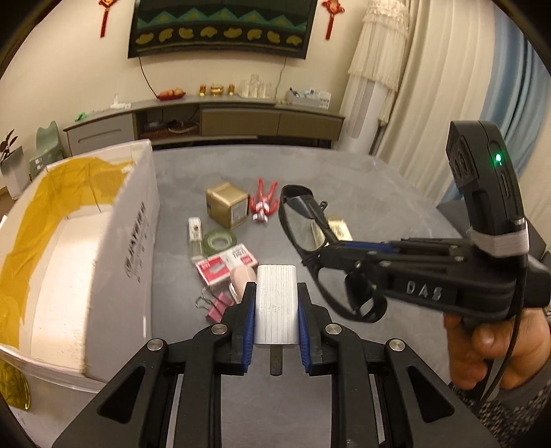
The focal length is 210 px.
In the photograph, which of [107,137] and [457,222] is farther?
[107,137]

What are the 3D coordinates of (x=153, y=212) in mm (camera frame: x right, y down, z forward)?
(-178, -31, 273)

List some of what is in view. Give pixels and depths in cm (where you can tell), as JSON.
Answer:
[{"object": "small clear bottle", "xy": [196, 237]}, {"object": "white ribbed block", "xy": [277, 303], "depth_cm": 9.5}, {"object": "golden cube-shaped box", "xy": [228, 204], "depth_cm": 28.9}, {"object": "container", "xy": [103, 248], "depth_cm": 11.2}]

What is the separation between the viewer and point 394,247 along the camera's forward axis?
148 mm

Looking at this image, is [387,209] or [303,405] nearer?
[303,405]

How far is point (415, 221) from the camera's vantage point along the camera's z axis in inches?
17.16

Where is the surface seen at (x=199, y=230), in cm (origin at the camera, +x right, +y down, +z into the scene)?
(-10.9, -0.4, 29.3)

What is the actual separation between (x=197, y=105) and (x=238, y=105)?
0.949 ft

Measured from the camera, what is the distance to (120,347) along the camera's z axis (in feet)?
0.343

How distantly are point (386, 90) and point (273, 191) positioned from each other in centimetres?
177.5

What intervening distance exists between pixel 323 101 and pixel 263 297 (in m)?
2.064

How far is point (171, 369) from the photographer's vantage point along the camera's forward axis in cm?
6.2

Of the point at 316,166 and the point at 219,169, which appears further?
the point at 316,166

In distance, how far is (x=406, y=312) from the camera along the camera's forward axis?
25.0 centimetres

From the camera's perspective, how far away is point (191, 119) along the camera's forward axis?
1469 millimetres

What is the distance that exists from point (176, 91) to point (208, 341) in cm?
177.0

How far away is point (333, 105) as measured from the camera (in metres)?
1.803

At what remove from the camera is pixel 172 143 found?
1.448 meters
